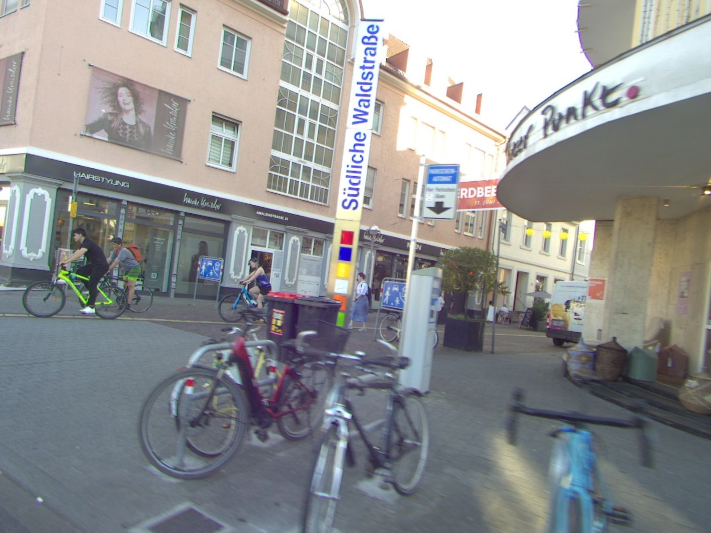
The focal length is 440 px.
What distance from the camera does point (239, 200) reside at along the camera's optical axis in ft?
54.9

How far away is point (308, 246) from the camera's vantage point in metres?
21.2

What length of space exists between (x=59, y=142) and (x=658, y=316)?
655 inches

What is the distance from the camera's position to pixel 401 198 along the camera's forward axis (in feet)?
86.6

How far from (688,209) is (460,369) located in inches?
216

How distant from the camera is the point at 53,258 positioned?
44.0ft

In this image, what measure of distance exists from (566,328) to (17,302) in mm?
16952

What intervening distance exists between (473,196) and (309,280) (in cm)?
784

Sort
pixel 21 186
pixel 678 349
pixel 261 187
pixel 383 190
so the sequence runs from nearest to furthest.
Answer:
pixel 678 349 < pixel 21 186 < pixel 261 187 < pixel 383 190

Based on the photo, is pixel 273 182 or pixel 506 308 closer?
pixel 273 182

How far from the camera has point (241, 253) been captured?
666 inches

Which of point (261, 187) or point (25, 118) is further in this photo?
point (261, 187)

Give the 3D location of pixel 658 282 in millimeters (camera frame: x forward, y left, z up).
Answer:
(9957, -6801, -347)

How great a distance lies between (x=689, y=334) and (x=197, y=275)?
14575mm

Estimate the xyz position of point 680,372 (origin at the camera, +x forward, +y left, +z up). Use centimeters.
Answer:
(837, -615, -194)

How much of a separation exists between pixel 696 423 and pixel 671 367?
2.89m

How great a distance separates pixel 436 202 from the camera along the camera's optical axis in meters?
6.05

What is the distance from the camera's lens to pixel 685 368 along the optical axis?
27.5ft

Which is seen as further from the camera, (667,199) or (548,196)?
(548,196)

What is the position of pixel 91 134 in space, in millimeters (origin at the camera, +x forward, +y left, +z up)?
(13650, 8249, 3954)

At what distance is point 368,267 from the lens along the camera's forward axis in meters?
21.0

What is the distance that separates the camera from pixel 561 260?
33401 millimetres

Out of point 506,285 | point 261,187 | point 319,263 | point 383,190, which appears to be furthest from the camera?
point 506,285
